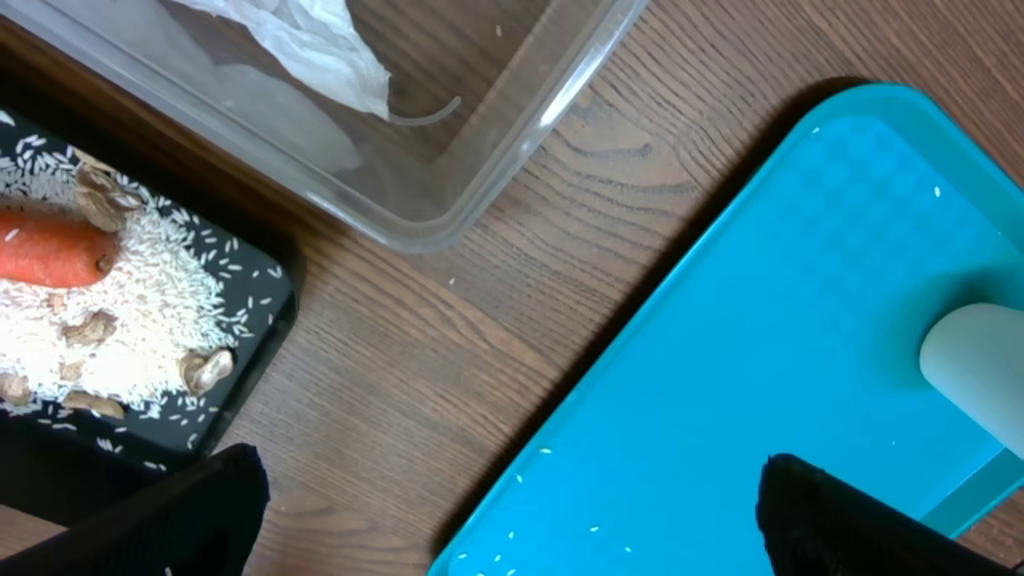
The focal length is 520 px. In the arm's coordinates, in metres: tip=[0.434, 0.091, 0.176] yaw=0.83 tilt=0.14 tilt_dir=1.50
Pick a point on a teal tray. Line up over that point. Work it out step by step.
Teal tray: pixel (756, 367)
Going straight down, the gripper lands at: (472, 227)
Gap right in the image: about 0.165 m
Gap up in the image: about -0.085 m
Image right, in the arm's axes = (cos(yaw), sin(yaw)) = (cos(0.83), sin(0.83)) = (0.675, 0.738)
Image up, in the arm's axes = (-sin(yaw), cos(yaw)) = (-0.738, 0.675)
Move = gap right * image right + gap up * image up = 0.165 * (0.675, 0.738) + (-0.085) * (-0.738, 0.675) = (0.174, 0.064) m
Target = tip + move = (0.434, 0.091) + (0.174, 0.064) = (0.608, 0.155) m
Length of the move = sqrt(0.174^2 + 0.064^2) = 0.185 m
Lined up to begin with (within 0.02 m)? 0.185 >= 0.02, so no
